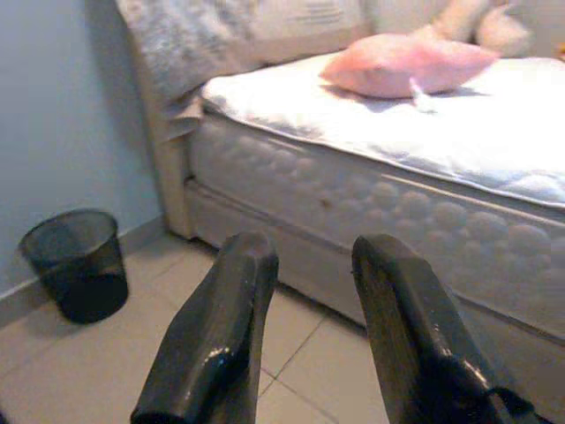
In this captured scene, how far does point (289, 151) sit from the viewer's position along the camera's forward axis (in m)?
0.910

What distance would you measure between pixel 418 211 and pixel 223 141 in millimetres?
577

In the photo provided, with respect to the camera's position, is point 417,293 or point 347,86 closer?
point 417,293

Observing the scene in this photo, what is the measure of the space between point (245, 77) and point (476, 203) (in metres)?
0.784

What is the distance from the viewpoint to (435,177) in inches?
27.99

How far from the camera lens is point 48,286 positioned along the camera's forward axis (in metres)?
0.999

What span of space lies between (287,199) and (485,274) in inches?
19.54

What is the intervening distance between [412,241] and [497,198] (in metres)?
0.191

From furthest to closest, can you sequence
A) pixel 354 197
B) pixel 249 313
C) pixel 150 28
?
pixel 150 28, pixel 354 197, pixel 249 313

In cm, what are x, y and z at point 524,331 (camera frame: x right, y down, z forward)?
(48.0, 24.0, 71.7)

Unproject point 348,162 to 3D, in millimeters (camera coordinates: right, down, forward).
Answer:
(144, -110, 819)

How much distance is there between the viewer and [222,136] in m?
1.038

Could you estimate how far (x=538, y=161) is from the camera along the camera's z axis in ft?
2.146

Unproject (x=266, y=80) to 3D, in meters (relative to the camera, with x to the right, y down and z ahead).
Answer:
(-0.055, -0.397, 1.098)

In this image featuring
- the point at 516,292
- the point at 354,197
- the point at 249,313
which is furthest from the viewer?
the point at 354,197

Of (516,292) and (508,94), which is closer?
(516,292)

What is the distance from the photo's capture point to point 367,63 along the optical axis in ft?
2.699

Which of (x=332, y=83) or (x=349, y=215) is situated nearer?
(x=349, y=215)

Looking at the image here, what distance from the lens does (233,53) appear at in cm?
115.3

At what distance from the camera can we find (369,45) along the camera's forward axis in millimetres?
872

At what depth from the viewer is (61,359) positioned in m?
0.930

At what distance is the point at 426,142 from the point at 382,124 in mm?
113

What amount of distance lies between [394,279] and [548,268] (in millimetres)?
737
